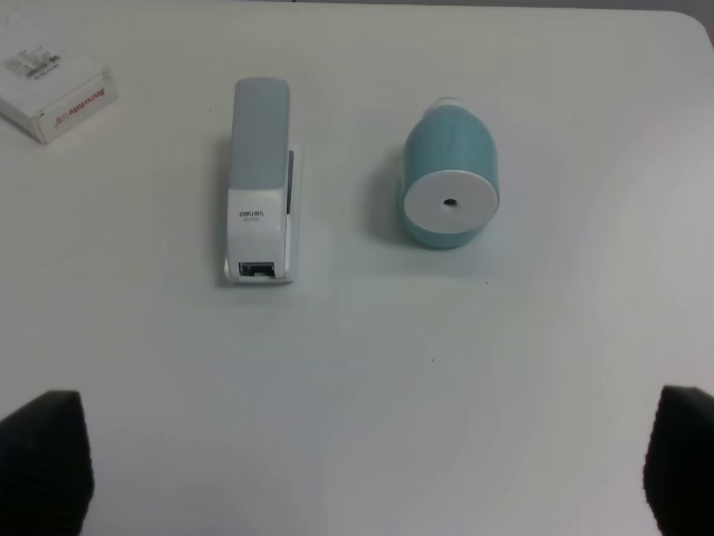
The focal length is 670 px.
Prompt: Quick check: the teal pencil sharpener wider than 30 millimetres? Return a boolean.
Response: True

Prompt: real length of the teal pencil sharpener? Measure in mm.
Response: 100 millimetres

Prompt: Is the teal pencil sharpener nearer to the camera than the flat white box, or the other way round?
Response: The teal pencil sharpener

